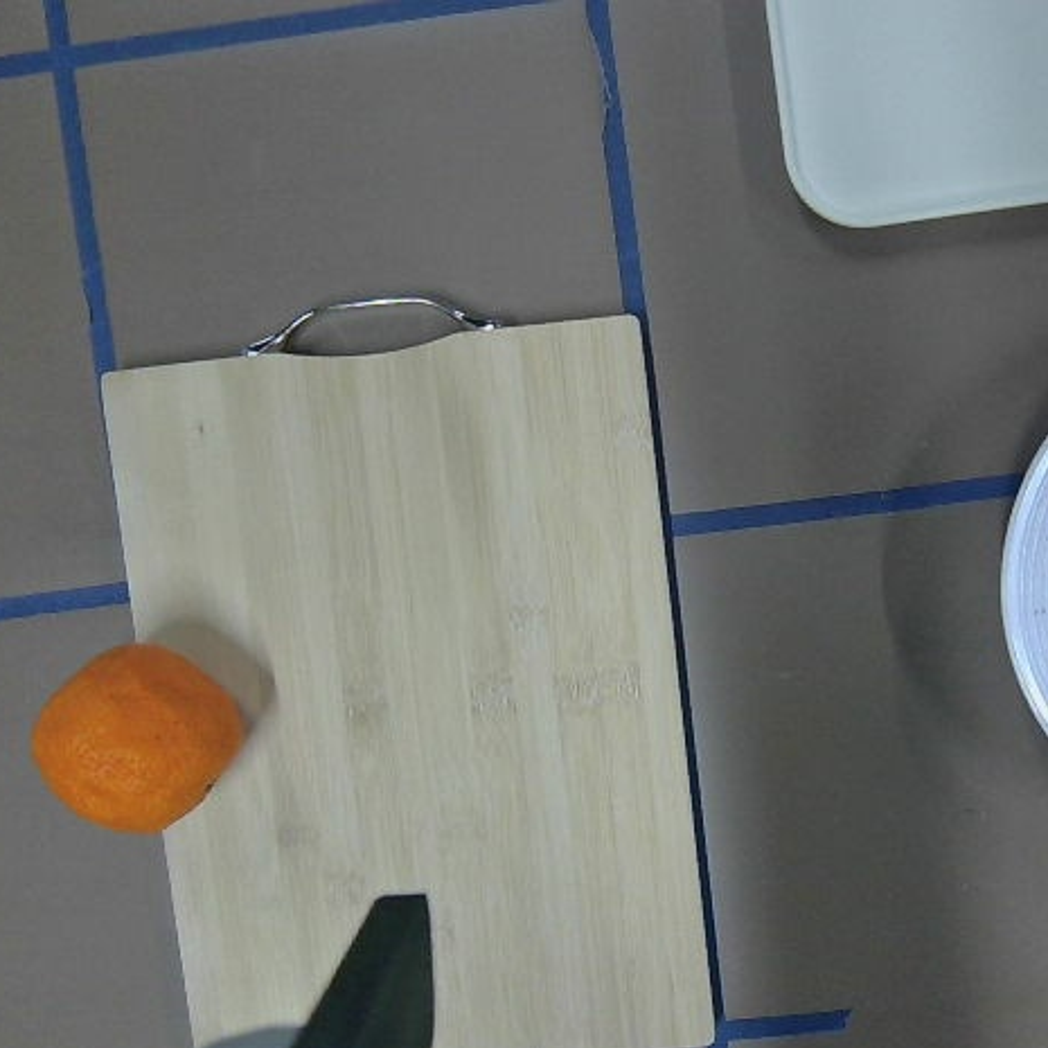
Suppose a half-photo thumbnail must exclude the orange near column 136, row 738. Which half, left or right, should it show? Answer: Right
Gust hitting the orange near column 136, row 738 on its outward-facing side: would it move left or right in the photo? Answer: Right
